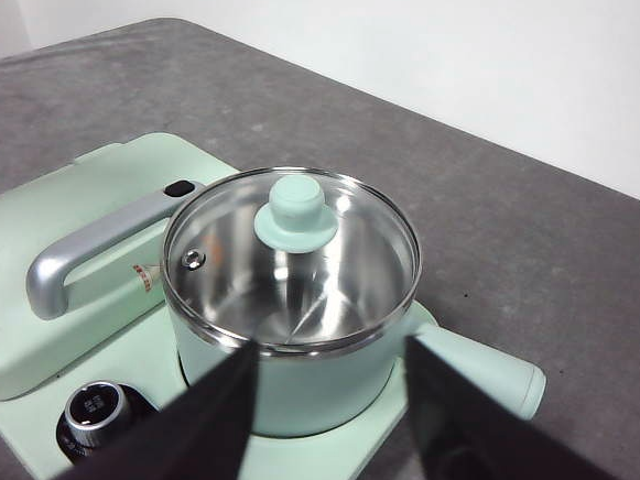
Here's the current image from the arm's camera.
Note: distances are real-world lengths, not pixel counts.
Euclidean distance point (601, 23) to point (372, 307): 47 cm
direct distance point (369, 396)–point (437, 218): 30 cm
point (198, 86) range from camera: 78 cm
